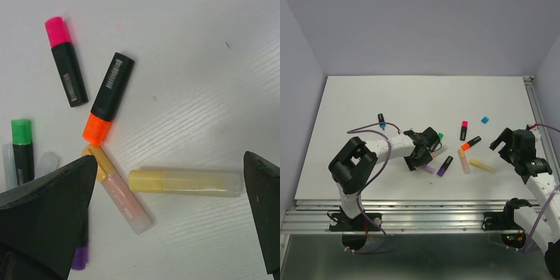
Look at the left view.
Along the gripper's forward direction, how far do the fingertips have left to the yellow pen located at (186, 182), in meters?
approximately 0.039m

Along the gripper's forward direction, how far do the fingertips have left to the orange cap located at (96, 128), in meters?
approximately 0.101m

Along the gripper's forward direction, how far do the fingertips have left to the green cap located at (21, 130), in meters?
approximately 0.132m

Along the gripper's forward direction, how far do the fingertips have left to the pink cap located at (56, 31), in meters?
approximately 0.193m

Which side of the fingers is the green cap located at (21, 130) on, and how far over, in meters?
0.203m to the left

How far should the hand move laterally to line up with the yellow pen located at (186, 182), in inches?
0.6in to the right

